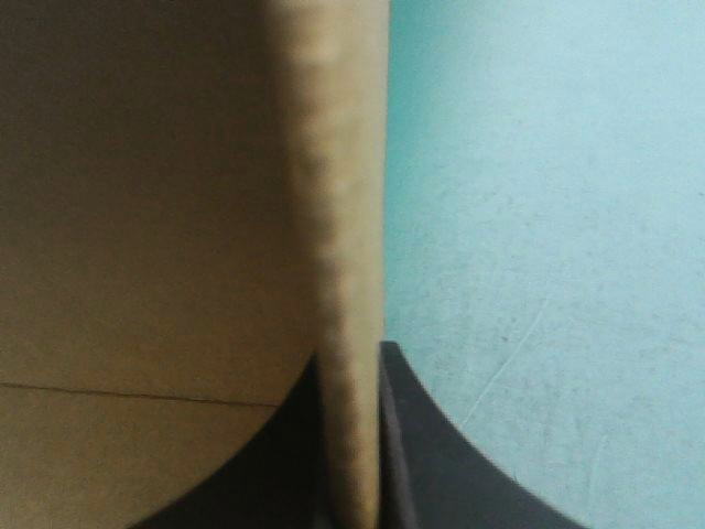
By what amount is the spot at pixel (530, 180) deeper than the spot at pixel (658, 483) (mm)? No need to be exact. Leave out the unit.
68
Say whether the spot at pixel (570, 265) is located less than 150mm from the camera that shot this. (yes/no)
No
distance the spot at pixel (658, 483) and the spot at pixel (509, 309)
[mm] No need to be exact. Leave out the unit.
77
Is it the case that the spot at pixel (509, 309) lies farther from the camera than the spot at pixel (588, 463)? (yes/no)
Yes
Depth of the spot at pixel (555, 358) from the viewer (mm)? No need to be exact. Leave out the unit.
212
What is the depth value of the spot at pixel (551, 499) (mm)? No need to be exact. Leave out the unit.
188
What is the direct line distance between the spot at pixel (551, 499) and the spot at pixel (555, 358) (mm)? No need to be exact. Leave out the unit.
50
